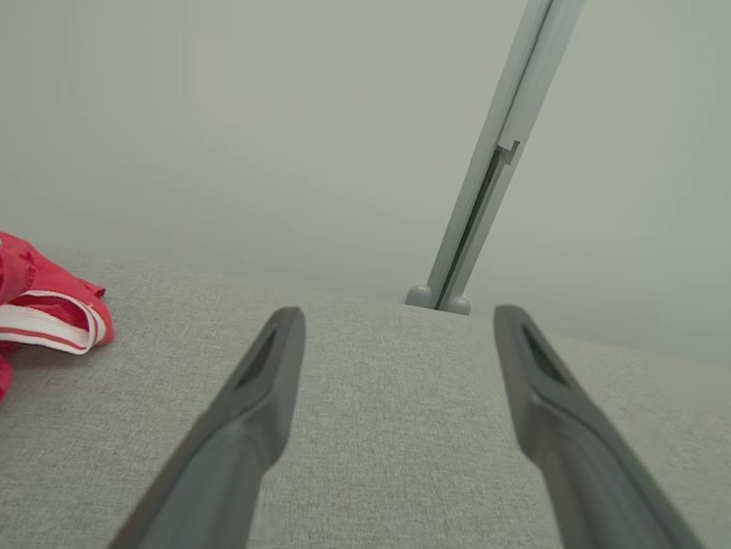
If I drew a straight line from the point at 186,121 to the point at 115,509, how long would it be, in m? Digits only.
0.56
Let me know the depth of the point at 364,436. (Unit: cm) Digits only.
29
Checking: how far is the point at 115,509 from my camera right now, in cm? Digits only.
22
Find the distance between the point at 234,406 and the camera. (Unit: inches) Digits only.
3
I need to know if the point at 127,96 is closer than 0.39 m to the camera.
no
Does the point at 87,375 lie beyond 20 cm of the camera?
yes
